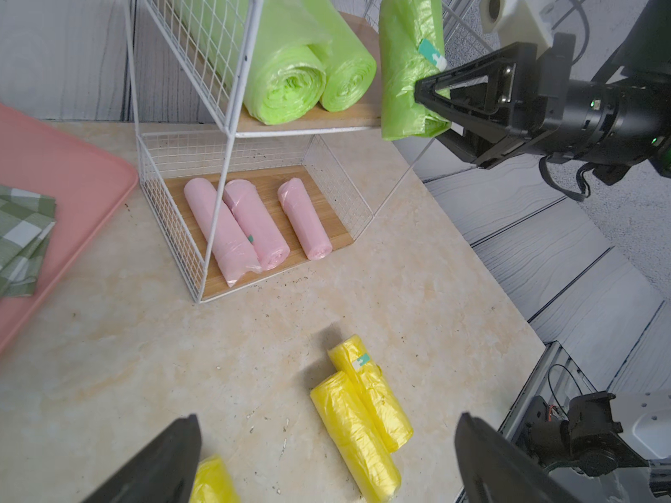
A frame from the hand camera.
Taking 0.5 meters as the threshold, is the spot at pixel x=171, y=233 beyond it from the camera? No.
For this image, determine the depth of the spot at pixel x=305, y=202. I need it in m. Roughly 0.455 meters.
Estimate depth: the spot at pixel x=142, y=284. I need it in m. Roughly 0.326 meters.
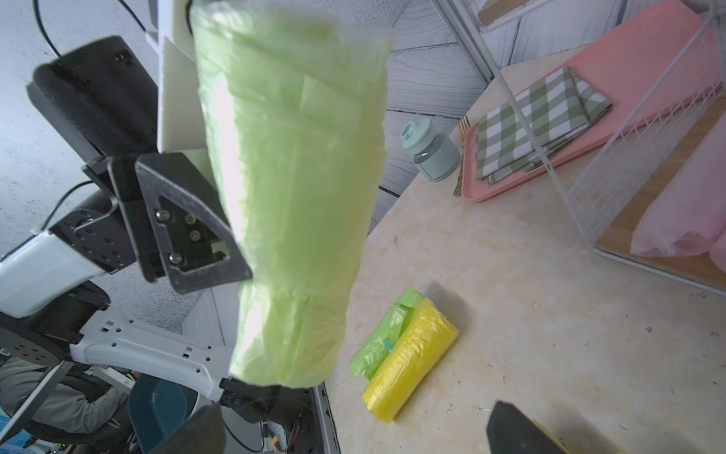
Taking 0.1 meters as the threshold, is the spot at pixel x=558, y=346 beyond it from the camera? Yes.
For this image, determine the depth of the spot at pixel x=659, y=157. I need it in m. Roughly 0.306 meters.
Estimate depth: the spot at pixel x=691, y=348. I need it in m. Roughly 0.208 meters.
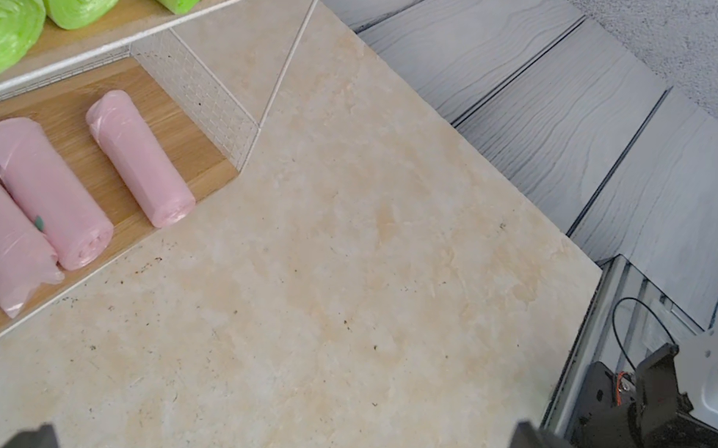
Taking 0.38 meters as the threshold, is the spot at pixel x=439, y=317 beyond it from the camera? Yes.
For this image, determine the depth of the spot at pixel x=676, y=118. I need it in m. Roughly 0.707 meters.
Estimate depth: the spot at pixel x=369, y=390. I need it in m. Roughly 0.485 meters.
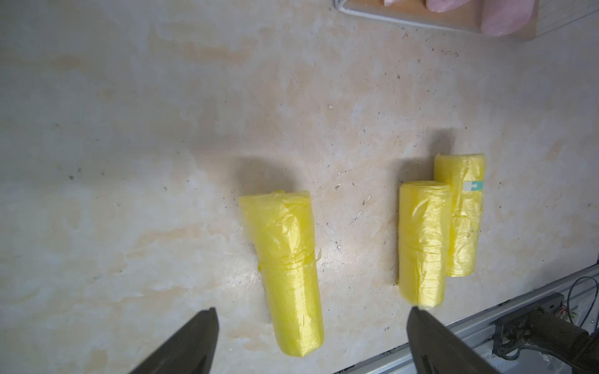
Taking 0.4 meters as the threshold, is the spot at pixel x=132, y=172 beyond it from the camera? No.
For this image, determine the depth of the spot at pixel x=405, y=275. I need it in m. Roughly 0.250 meters.
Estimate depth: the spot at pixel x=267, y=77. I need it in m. Roughly 0.188 meters.
